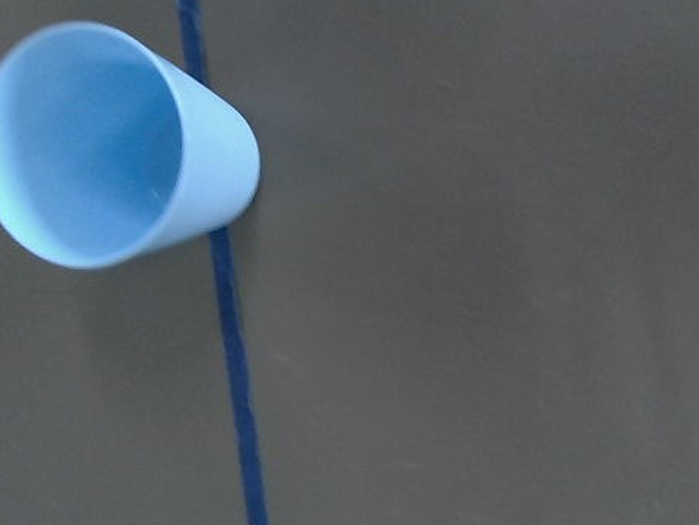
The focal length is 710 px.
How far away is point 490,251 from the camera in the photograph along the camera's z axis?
284 millimetres

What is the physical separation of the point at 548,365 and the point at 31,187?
8.04 inches

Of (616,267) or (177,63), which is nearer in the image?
(616,267)

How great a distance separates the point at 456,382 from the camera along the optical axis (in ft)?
0.955

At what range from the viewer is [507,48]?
27.7 cm

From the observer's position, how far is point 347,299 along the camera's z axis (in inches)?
11.87

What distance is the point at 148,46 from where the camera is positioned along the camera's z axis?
31.8cm

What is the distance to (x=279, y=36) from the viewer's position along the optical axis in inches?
11.88

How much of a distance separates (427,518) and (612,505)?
0.075 metres

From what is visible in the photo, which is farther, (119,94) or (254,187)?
(254,187)

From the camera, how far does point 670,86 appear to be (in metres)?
0.261

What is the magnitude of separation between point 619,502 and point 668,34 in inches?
7.22

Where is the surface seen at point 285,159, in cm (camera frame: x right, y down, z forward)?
(-2.7, -4.4, 30.5)

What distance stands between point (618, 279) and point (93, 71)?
0.211 m

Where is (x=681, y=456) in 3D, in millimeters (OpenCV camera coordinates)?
(129, 76, 270)

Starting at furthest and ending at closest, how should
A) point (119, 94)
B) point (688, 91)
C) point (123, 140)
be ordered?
point (123, 140)
point (119, 94)
point (688, 91)

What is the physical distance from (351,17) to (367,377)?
150 mm

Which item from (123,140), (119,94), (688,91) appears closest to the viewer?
(688,91)

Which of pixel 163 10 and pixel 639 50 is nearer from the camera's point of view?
pixel 639 50

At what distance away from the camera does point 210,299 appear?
0.318 meters

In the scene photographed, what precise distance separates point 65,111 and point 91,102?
1.1 cm

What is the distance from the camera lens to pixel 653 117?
26.3 centimetres

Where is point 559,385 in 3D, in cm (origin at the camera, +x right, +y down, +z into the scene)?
(8.4, 4.9, 28.0)
